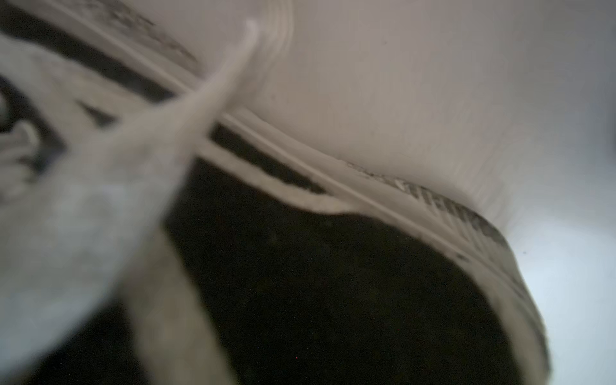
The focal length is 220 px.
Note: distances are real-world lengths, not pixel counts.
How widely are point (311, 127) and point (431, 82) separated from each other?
4.5 centimetres

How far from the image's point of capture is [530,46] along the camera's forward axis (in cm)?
6.7

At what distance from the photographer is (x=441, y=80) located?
0.244ft

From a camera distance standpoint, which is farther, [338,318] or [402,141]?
[402,141]

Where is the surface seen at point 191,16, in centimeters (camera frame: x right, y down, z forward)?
(-4.1, -5.5, 7.4)

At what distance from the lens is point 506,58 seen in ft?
0.227

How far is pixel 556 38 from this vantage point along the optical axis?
0.066m

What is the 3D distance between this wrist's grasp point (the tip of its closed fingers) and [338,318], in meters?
0.038

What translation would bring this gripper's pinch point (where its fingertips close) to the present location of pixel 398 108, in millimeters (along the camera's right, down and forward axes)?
(32, -78, -15)

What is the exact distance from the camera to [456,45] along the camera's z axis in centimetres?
6.9

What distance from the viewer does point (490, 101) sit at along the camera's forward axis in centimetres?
7.5

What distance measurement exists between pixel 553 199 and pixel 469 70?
6.4 cm

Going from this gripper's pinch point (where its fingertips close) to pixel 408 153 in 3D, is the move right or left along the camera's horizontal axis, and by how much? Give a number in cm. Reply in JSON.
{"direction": "right", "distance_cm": 3.9}

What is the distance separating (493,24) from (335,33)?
4.8 cm

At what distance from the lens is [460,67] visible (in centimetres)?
7.2

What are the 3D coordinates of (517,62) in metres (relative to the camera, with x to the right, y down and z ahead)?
(0.066, -0.038, 0.069)

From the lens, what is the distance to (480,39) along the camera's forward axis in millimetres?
68

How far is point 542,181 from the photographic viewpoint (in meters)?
0.086

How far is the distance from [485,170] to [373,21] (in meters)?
0.068

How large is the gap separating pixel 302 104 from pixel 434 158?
0.056m

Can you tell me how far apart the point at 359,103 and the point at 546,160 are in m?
0.074

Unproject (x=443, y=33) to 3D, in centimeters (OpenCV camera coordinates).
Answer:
(4.2, -4.6, 6.8)
